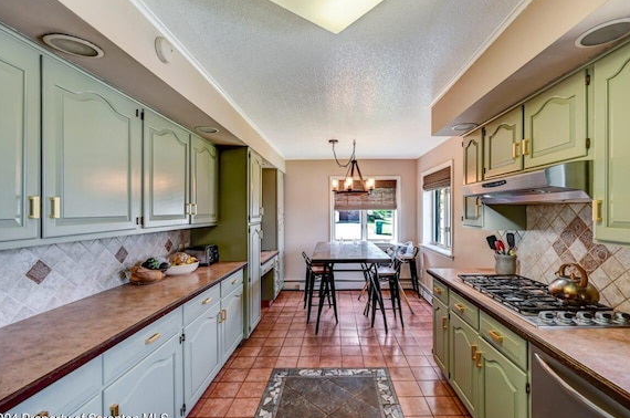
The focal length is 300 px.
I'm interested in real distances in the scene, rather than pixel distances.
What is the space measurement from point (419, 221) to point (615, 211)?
425cm

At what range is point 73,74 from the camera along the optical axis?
1498mm

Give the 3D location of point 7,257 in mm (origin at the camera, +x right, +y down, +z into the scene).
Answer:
(-1464, 228, 1526)

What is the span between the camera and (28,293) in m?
1.60

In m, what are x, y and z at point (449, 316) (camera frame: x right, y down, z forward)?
(1.04, 0.83, 2.28)

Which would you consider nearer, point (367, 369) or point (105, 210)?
point (105, 210)

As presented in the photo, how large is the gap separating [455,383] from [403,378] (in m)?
0.50

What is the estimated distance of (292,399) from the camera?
2325 mm

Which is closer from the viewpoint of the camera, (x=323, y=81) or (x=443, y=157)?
(x=323, y=81)

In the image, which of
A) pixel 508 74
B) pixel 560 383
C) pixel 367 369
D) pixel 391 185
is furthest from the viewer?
pixel 391 185

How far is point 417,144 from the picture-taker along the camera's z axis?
4.35 m

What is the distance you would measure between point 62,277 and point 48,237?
58 centimetres

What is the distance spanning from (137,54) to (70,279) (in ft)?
4.41

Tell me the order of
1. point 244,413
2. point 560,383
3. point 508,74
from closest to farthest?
1. point 560,383
2. point 508,74
3. point 244,413

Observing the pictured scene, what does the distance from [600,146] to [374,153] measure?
386 centimetres

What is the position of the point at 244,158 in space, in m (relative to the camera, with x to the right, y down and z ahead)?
(-0.75, -0.54, 3.29)

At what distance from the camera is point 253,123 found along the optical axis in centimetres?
338

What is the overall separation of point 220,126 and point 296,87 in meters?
0.71

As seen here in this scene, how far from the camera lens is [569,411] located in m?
1.09

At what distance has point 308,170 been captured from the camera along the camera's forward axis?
5.61m

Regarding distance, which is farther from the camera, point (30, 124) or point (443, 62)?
point (443, 62)

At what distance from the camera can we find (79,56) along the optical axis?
56.4 inches

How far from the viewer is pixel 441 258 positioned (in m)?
4.27
